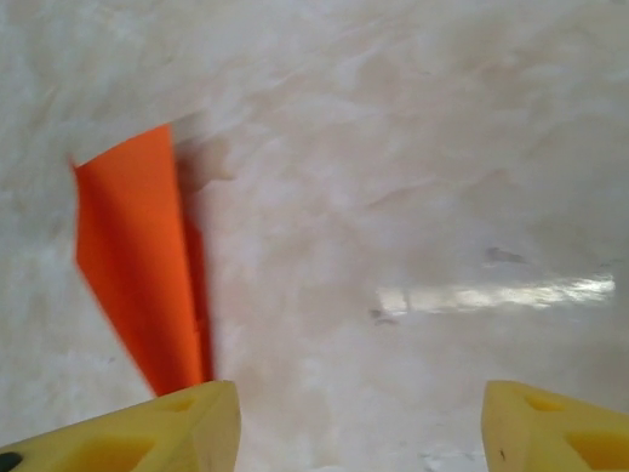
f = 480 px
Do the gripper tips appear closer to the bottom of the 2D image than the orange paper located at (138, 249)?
Yes.

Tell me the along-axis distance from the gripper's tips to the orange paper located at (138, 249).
The orange paper located at (138, 249): 14.3 cm.

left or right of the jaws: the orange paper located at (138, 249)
The answer is left.

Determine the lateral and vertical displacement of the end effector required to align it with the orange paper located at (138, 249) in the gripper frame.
Go 11.2 cm to the left and 4.4 cm down.

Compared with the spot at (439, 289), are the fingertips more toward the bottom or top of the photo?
The fingertips are closer to the bottom edge than the spot at (439, 289).

